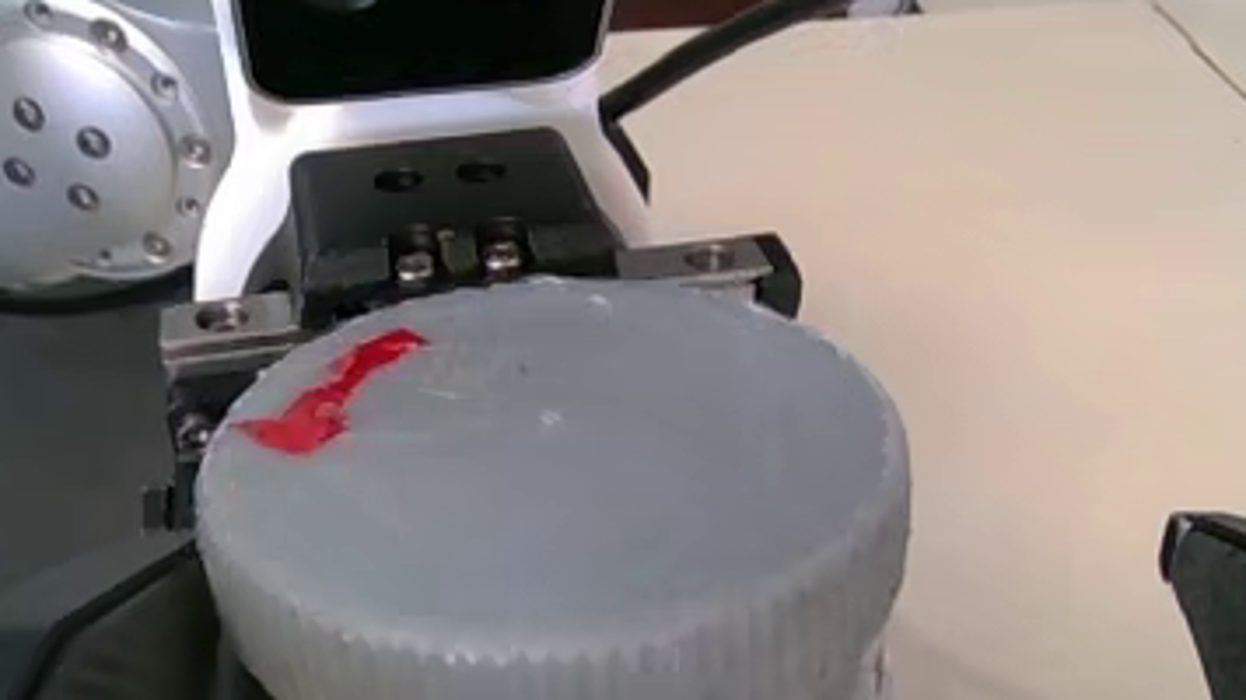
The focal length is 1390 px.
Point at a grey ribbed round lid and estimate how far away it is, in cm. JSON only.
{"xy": [547, 519], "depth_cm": 8.4}
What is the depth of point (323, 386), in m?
0.10
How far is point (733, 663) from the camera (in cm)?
7.8
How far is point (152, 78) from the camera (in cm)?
23.5
